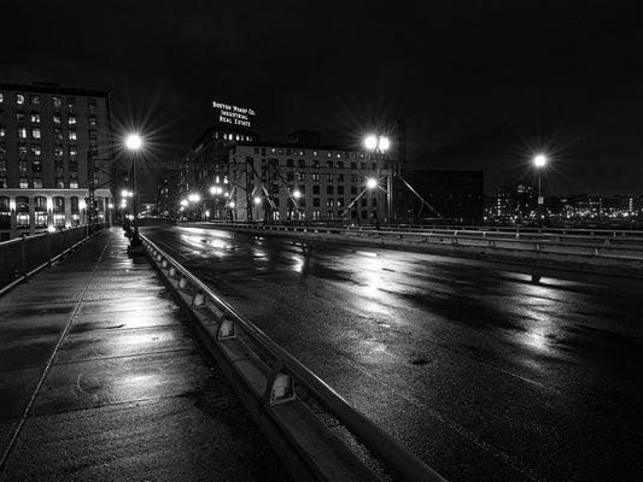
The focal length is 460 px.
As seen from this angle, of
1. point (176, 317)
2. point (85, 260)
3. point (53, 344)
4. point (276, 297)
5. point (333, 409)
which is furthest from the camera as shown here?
point (85, 260)

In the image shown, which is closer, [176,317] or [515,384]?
[515,384]

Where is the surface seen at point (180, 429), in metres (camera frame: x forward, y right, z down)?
(4.13, -1.28, 1.71)

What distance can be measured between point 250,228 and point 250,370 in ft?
179

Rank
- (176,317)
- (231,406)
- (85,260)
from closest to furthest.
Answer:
(231,406) → (176,317) → (85,260)

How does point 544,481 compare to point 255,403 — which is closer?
point 544,481

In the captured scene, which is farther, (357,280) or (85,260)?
(85,260)

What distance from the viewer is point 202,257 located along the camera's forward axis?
23.2 m

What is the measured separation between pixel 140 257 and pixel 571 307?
18.6 meters

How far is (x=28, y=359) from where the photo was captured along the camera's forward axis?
6.12m

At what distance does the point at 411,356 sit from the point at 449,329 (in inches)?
70.3

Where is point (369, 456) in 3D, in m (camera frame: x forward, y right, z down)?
(3.62, 0.38, 1.71)

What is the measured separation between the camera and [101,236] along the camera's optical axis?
154 ft

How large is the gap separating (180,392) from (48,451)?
1440 mm

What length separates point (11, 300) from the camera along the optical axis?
10.4m

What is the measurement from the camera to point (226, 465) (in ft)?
11.5

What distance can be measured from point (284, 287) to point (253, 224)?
168 ft

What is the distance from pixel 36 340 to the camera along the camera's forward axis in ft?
23.3

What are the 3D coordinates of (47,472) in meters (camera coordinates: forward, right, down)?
(3.43, -2.06, 1.75)

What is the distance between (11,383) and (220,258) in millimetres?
17262

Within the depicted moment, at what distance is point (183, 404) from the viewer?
4.69 meters

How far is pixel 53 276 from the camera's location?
15.0 m

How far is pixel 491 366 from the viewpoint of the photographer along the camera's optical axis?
581cm
